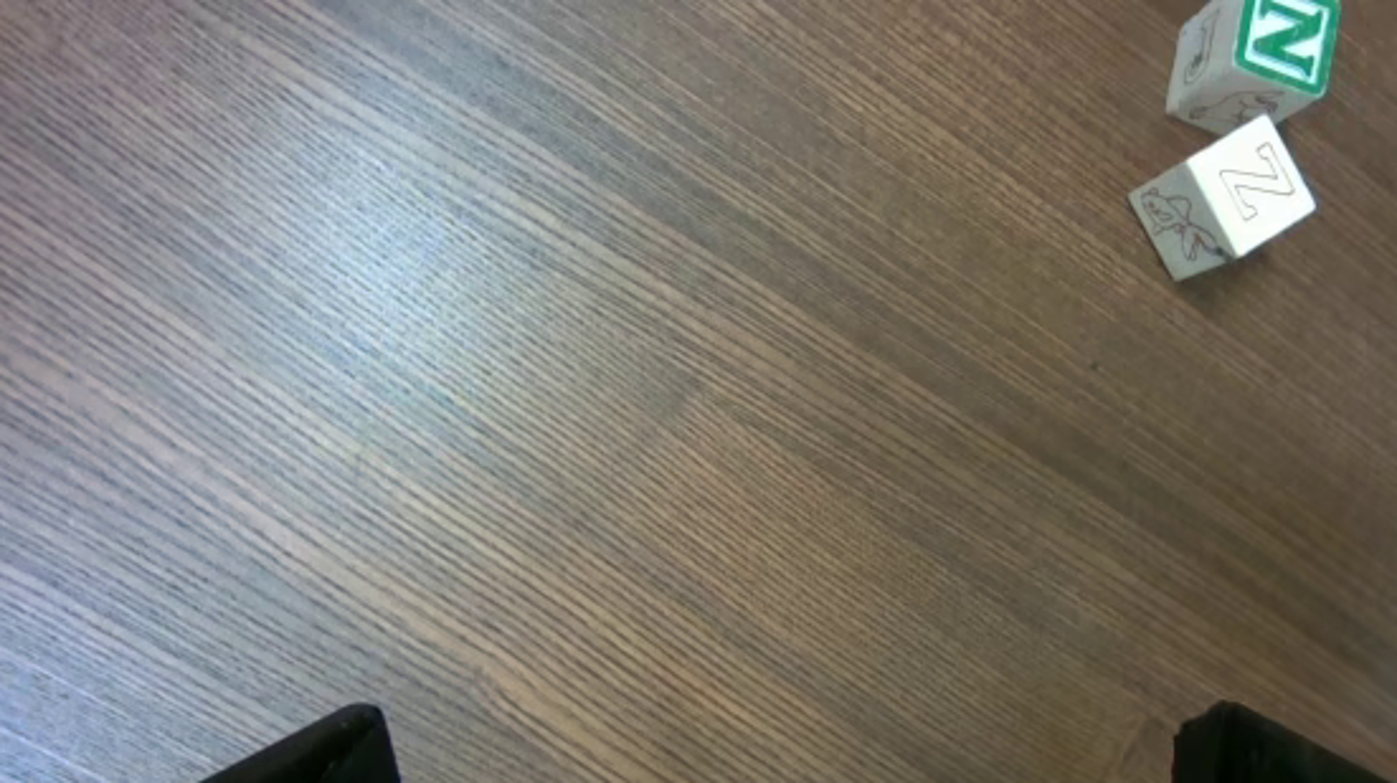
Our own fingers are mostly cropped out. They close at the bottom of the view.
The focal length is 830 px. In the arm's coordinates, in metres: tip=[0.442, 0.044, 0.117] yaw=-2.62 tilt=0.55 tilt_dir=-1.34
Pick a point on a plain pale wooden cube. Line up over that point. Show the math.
Plain pale wooden cube: at (1230, 198)
Going straight down, the gripper lands at: (714, 612)
Offset right in the picture ≈ 0.137 m
Offset up in the picture ≈ 0.114 m
Picture right, in the arm's axes = (cos(yaw), sin(yaw)) = (cos(-2.62), sin(-2.62)) = (-0.867, -0.498)
Picture up, in the arm's axes = (-sin(yaw), cos(yaw)) = (0.498, -0.867)
Move = offset right × picture right + offset up × picture up = 0.137 × (-0.867, -0.498) + 0.114 × (0.498, -0.867) = (-0.062, -0.167) m
New position = tip + move = (0.442, 0.044) + (-0.062, -0.167) = (0.380, -0.123) m
Distance to move = √((-0.062)² + (-0.167)²) = 0.178 m
Lined up before moving (within 0.02 m)? 0.178 ≥ 0.02, so no
